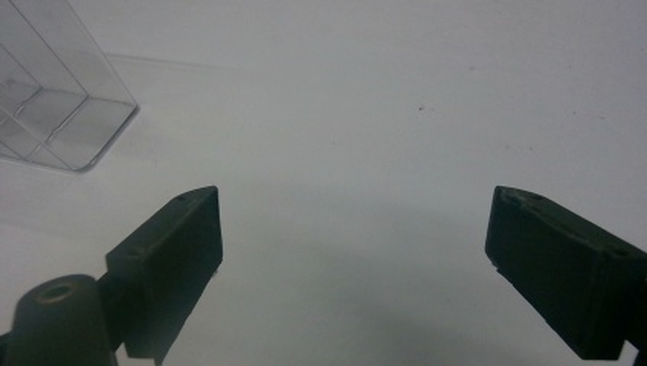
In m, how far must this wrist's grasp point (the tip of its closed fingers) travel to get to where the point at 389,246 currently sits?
0.052

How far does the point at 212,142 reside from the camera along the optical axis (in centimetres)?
19.7

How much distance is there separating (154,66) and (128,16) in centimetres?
9.1

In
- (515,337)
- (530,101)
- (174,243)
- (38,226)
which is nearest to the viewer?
(174,243)

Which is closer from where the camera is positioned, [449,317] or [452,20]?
[449,317]

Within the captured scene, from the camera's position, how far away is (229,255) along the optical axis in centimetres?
15.6

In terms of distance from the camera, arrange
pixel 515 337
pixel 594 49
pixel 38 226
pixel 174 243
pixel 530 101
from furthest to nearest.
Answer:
pixel 594 49 > pixel 530 101 > pixel 38 226 > pixel 515 337 > pixel 174 243

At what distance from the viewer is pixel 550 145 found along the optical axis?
17.9 centimetres

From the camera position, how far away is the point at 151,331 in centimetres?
6.5

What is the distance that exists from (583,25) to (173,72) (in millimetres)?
298

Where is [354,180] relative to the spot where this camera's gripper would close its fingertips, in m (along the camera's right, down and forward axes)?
(0.008, -0.007, 0.062)

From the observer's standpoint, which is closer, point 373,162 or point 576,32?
point 373,162

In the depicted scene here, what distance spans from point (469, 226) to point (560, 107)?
10.4cm

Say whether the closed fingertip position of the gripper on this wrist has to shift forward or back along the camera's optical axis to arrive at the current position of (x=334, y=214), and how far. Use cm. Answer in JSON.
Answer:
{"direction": "forward", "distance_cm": 5.2}

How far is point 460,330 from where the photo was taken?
13.1 centimetres

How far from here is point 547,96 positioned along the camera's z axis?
0.200 metres

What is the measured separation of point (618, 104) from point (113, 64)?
0.339 meters

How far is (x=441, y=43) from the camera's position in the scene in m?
0.236

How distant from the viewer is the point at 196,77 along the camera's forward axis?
0.234m

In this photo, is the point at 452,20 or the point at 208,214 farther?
the point at 452,20

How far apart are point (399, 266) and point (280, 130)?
104mm

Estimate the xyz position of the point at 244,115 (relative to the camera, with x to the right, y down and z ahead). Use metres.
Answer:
(-0.049, -0.042, 0.209)

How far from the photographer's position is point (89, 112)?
22.0cm

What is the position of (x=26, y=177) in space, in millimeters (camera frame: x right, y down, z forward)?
(-173, -3, 192)

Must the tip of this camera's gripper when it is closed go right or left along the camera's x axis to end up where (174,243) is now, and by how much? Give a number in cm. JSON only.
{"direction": "left", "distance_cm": 4.1}

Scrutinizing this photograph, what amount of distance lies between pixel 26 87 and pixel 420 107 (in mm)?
267

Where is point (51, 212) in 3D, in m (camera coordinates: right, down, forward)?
(-0.146, 0.016, 0.176)
